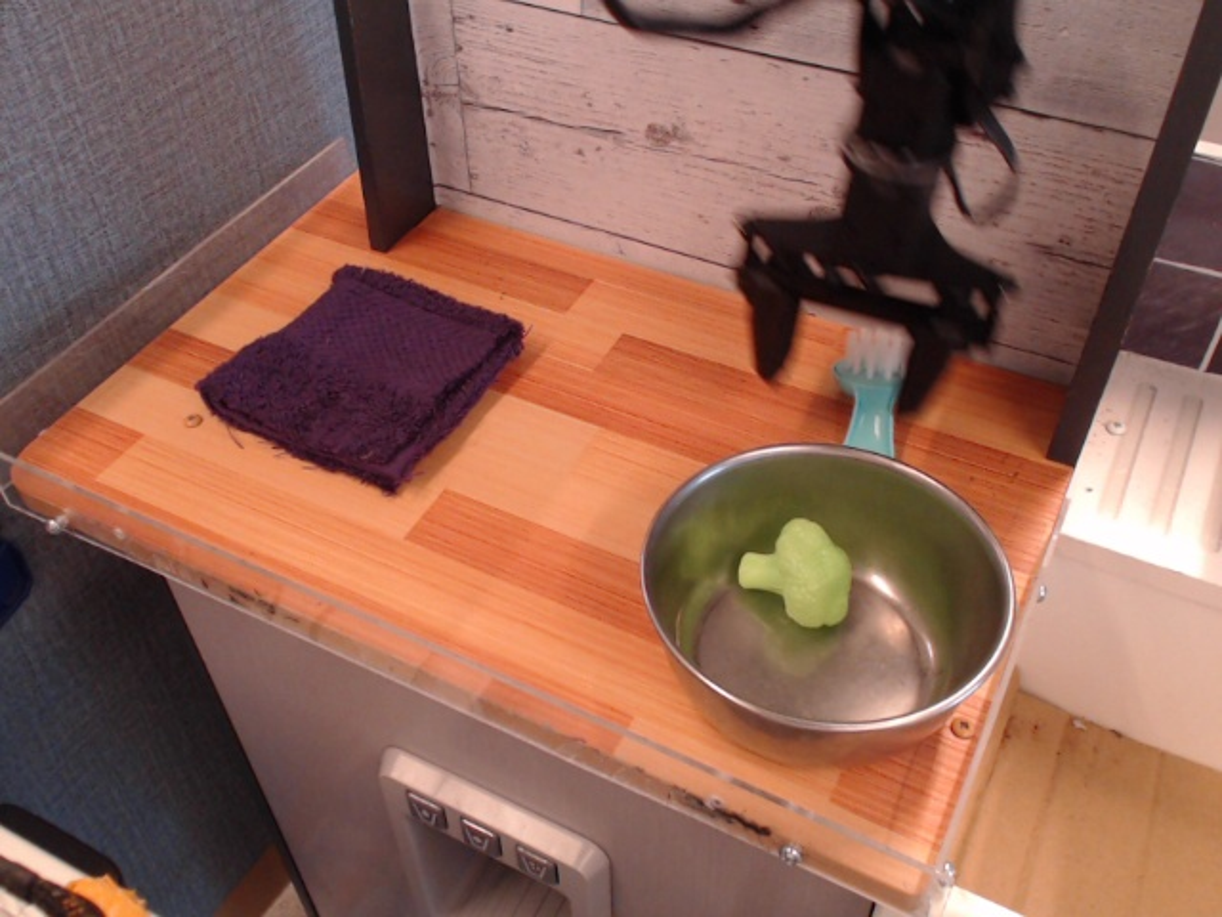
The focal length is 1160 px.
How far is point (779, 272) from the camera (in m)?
0.442
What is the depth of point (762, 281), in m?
0.441
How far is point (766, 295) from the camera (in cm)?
44.5
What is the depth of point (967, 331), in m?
0.431
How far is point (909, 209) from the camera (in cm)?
40.1
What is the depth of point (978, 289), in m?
0.415
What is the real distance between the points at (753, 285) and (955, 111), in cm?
10.5
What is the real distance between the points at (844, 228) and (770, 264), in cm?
3.7
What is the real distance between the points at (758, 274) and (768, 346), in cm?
3.3
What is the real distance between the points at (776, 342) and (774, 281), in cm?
2.8
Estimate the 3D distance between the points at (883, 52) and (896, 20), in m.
0.031
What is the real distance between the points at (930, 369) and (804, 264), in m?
0.065
